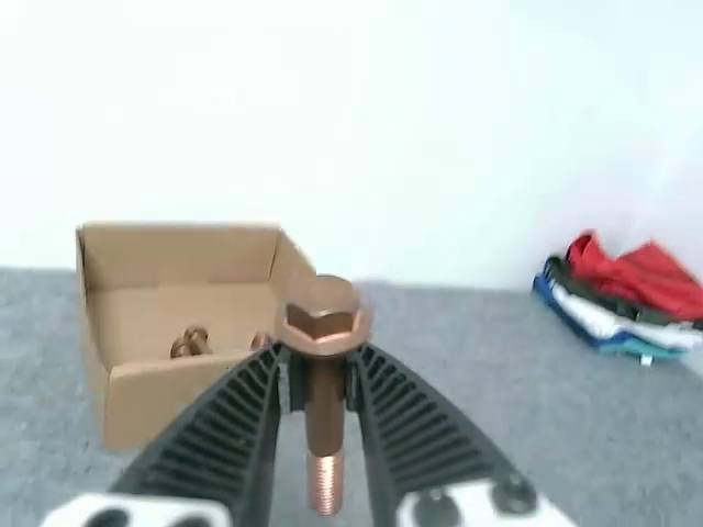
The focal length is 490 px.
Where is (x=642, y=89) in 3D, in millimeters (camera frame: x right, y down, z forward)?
(364, -218, 619)

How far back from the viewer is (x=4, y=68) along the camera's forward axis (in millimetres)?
378

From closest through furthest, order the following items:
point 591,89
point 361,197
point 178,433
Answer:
point 178,433 → point 361,197 → point 591,89

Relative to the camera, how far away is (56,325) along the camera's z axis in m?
0.403

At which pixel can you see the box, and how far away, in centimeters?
[177, 318], 44.9 centimeters

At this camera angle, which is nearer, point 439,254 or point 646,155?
point 439,254

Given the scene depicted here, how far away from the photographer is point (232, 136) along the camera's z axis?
0.469 metres

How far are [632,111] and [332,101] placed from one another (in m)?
0.405

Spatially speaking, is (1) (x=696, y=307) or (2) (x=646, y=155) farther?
(2) (x=646, y=155)

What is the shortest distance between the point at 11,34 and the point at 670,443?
692 millimetres

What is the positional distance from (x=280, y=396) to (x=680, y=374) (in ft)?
2.279

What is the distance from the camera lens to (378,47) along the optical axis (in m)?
0.475

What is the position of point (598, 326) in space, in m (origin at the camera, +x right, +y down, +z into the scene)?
(0.307, 0.077, 0.615)

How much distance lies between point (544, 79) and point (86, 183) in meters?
0.489

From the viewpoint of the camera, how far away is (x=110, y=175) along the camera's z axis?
447mm

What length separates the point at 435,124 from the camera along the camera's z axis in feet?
1.775

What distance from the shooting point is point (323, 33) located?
17.71 inches

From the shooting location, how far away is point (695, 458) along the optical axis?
49.3 cm

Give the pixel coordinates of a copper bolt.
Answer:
(321, 363)
